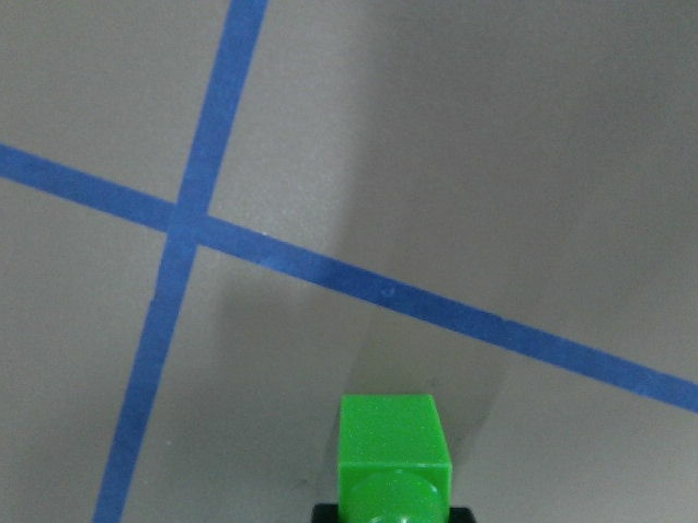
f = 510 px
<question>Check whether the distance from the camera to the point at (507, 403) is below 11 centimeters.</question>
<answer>no</answer>
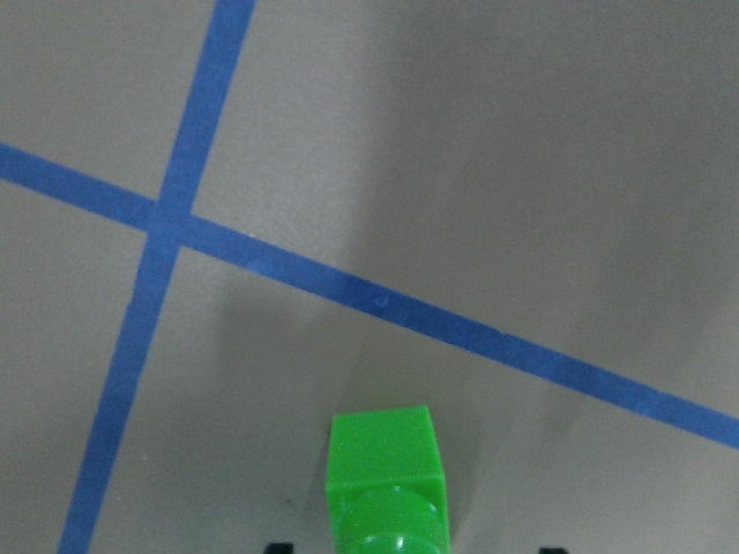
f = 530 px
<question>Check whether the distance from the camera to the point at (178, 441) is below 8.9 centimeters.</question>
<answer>no</answer>
